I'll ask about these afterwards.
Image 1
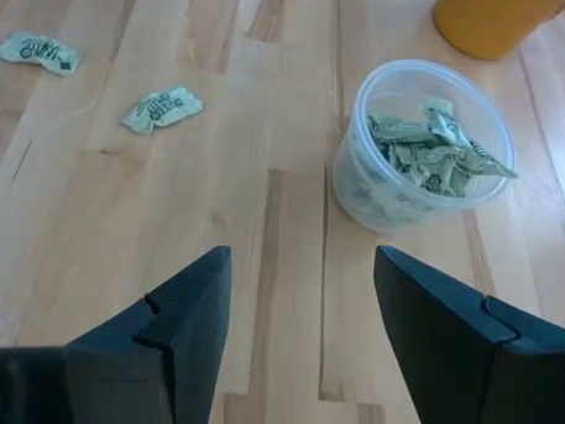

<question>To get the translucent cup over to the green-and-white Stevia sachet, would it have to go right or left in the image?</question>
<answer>left</answer>
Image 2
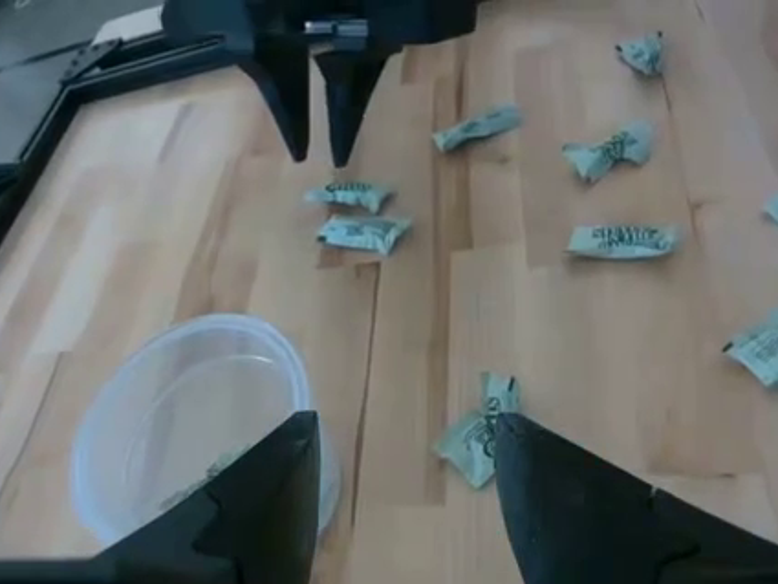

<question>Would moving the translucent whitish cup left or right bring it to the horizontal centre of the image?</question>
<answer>right</answer>
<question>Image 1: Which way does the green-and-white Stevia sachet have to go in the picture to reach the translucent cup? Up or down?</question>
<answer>down</answer>
